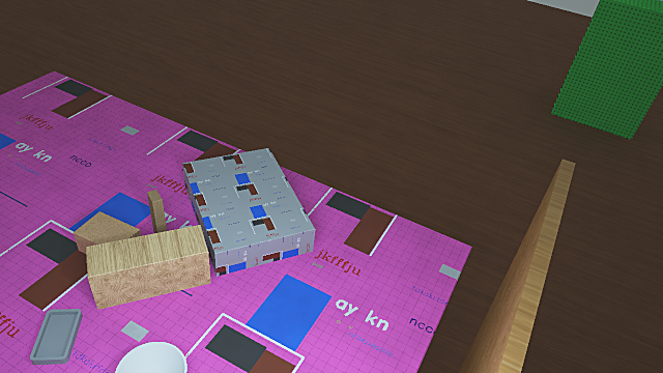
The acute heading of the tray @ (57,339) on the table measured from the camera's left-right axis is 84°.
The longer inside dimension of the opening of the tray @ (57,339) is 7.5 centimetres.
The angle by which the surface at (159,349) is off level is 58°.
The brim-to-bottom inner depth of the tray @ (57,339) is 0.8 centimetres.
